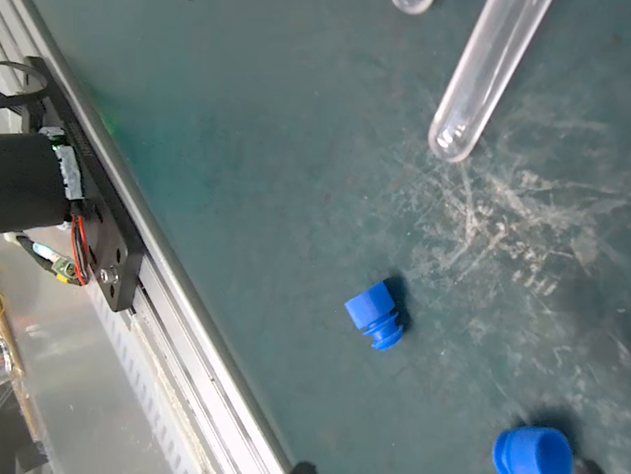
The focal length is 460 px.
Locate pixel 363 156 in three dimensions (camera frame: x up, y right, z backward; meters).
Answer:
(0.027, 0.019, -0.167)

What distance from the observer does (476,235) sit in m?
0.134

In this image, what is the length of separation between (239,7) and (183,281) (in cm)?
15.2

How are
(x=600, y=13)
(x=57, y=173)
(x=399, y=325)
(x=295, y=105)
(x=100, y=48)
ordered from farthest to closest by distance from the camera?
(x=57, y=173) → (x=100, y=48) → (x=295, y=105) → (x=399, y=325) → (x=600, y=13)

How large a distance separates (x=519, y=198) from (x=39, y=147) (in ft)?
1.110

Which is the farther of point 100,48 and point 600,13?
point 100,48

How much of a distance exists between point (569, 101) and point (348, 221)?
3.68 inches

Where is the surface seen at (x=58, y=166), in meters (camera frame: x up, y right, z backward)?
(0.045, -0.163, -0.363)

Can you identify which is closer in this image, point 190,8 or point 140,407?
point 190,8

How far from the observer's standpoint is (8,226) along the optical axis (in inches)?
14.27

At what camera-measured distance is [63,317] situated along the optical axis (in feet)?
1.652

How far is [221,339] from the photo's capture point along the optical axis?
0.920ft

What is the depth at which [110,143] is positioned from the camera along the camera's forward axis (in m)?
0.349

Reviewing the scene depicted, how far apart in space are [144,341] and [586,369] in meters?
0.295

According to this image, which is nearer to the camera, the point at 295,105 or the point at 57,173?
the point at 295,105

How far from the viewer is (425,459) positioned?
167 millimetres

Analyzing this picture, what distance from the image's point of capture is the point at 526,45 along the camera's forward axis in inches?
4.42

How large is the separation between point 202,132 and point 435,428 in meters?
0.176

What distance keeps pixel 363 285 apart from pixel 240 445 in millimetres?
144

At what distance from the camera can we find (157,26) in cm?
27.3

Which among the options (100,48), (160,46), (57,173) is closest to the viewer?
(160,46)

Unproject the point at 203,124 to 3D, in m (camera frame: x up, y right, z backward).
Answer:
(0.053, -0.052, -0.253)

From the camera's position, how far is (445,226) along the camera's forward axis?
5.64 inches
